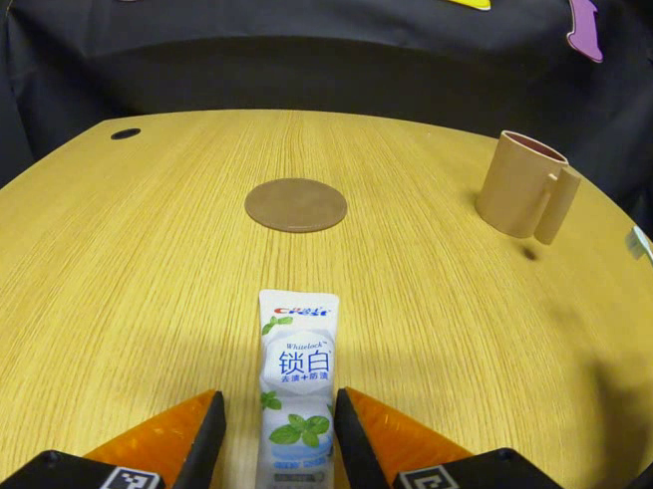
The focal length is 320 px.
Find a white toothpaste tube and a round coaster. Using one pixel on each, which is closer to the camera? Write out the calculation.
White toothpaste tube: pixel (298, 314), depth ≈ 16.9 cm
Round coaster: pixel (293, 204), depth ≈ 25.9 cm
Depths: 16.9 < 25.9
Answer: white toothpaste tube
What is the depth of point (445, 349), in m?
0.16
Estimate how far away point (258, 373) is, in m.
0.15
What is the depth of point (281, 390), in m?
0.13
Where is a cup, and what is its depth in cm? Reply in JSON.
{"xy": [532, 181], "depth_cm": 20.0}
